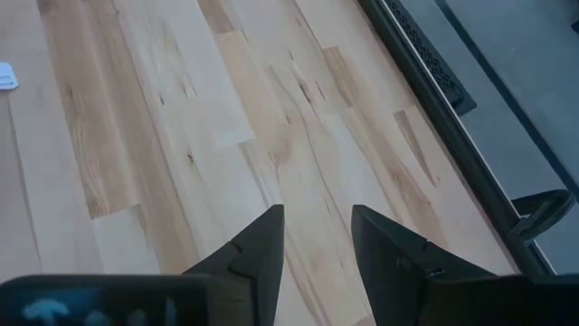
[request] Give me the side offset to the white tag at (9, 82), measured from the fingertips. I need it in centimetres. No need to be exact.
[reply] left by 30 centimetres
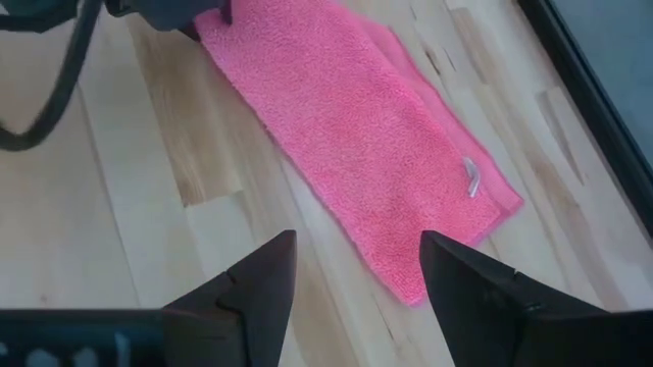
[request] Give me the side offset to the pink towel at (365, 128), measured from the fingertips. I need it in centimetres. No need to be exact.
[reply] right by 2 centimetres
